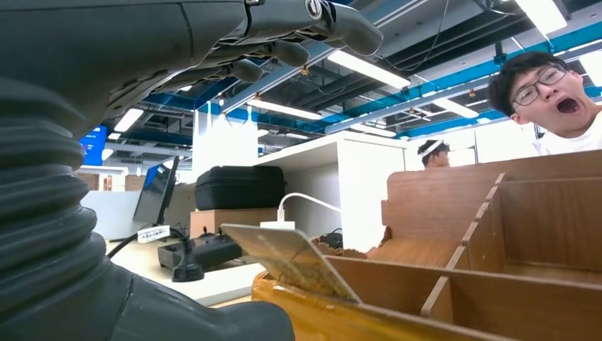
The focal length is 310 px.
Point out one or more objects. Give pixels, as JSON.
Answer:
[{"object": "patterned card", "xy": [287, 258]}]

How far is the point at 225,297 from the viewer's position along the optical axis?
33.1 centimetres

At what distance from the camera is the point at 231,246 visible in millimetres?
553

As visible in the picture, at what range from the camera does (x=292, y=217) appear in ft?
2.64
